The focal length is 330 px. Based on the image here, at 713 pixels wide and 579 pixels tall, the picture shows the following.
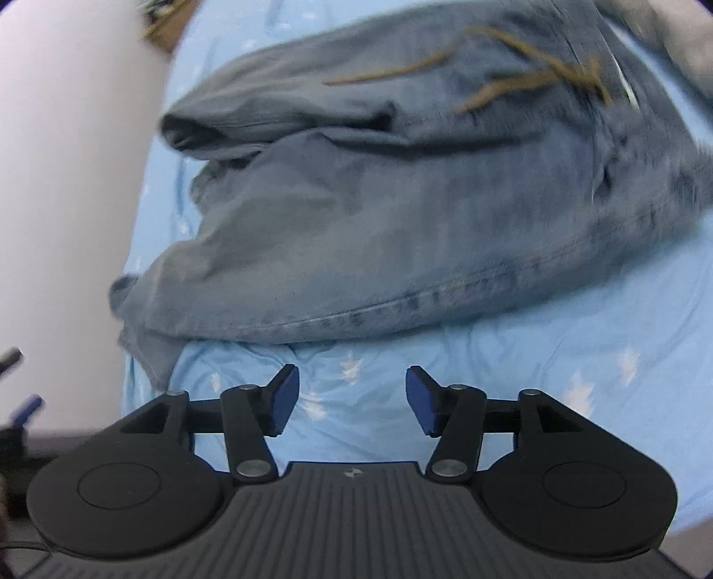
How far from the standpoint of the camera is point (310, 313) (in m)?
0.31

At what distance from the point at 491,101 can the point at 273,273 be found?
27.0 cm

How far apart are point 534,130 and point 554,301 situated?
0.15 metres

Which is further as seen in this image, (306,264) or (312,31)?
(312,31)

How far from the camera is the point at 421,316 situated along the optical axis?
10.31 inches

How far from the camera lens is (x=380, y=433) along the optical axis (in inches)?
11.29

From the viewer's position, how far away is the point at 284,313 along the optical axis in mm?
320

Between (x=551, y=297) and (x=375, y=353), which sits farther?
(x=375, y=353)

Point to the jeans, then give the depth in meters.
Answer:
(401, 214), 0.283 meters

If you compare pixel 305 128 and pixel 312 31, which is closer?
pixel 305 128

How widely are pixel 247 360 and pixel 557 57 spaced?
458 mm

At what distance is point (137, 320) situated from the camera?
0.40m

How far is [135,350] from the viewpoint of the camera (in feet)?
1.34

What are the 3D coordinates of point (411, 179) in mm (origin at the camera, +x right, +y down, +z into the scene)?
(47, -98, 278)

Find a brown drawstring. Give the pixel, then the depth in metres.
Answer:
[513, 80], 0.233 metres

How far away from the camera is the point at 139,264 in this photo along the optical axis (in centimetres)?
55.3

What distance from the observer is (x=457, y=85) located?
250 millimetres

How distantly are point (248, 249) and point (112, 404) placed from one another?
90.9 centimetres

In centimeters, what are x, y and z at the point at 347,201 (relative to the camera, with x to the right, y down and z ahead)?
(-1.0, -8.3, 30.3)

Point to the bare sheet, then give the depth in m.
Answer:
[579, 356], 0.222 m
